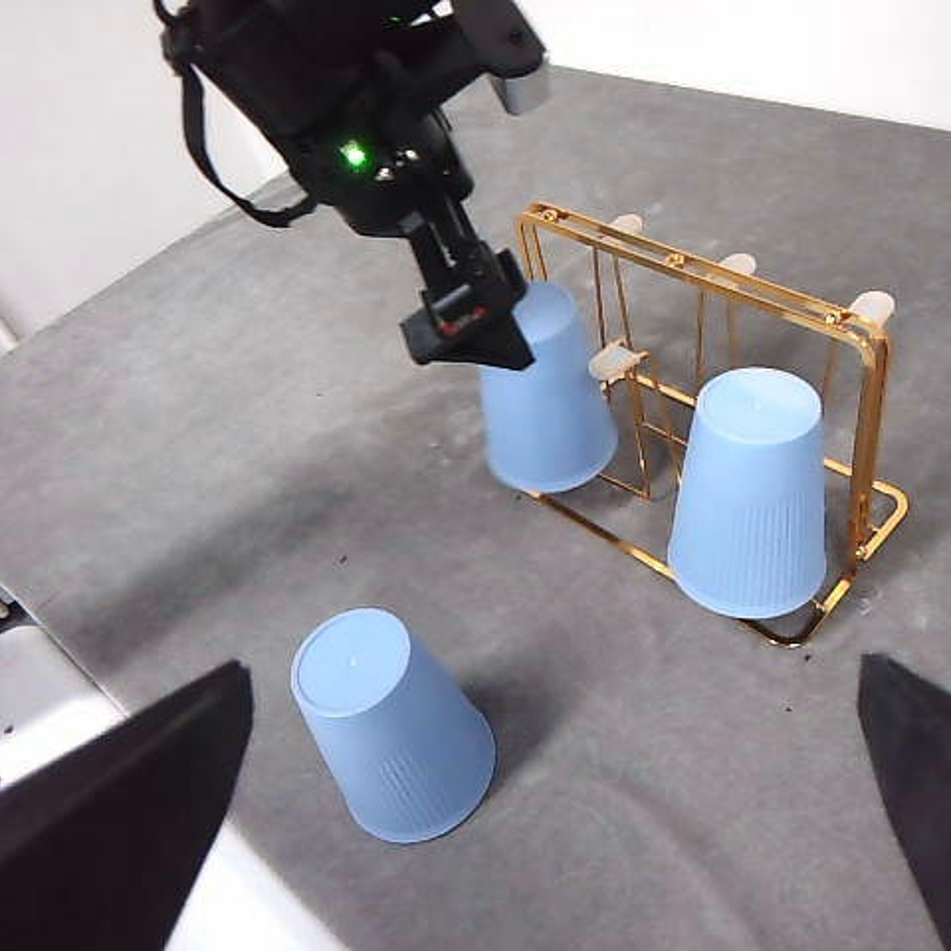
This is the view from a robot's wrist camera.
I need to move sideways to line up with the cupholder located at [698, 278], and the move is 7 centimetres to the right.
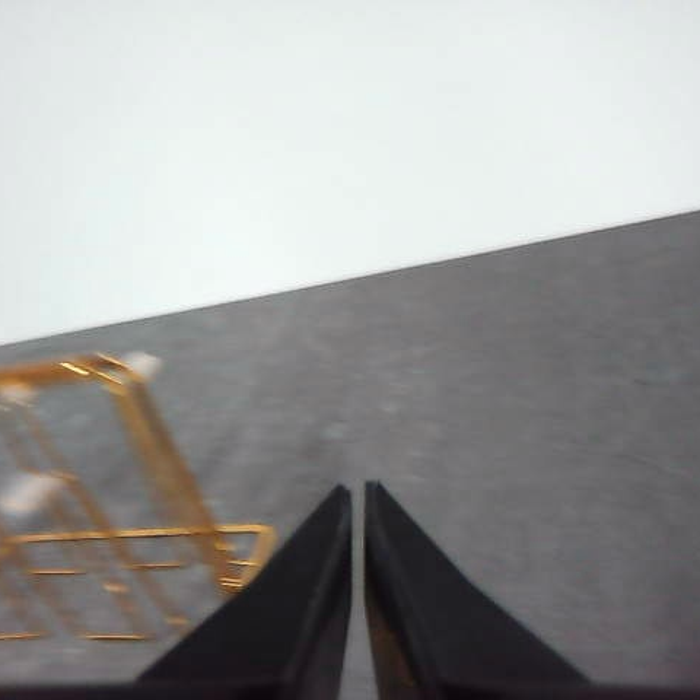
I need to move sideways to line up with the cupholder located at [38, 498], and the move is 14 centimetres to the left.
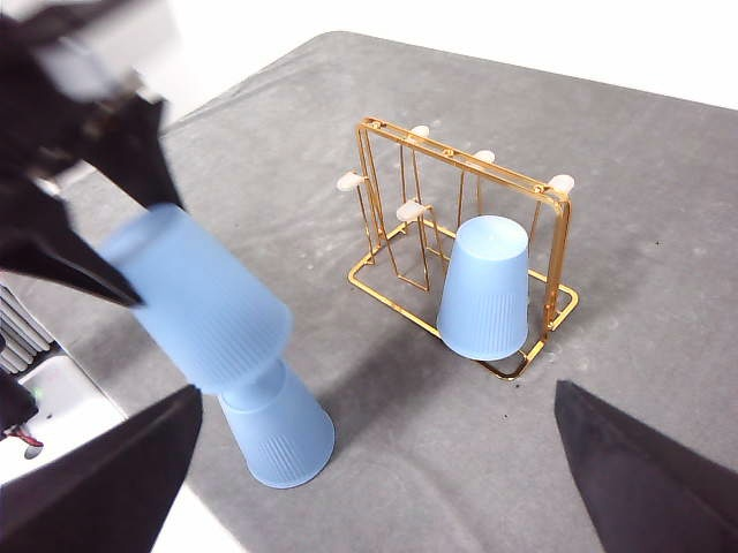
I need to move sideways to line up with the standing cup located at [278, 432], and the move is 8 centimetres to the left.
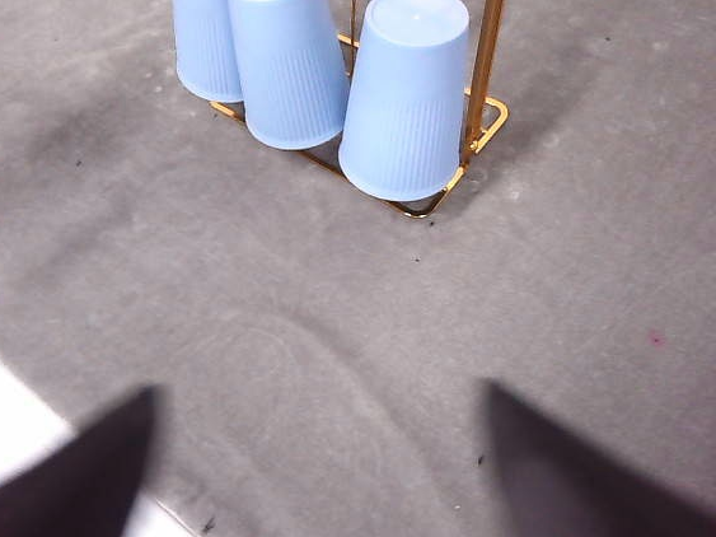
I need to move sideways to line up with the cups located at [405, 97], and the move is 5 centimetres to the right.
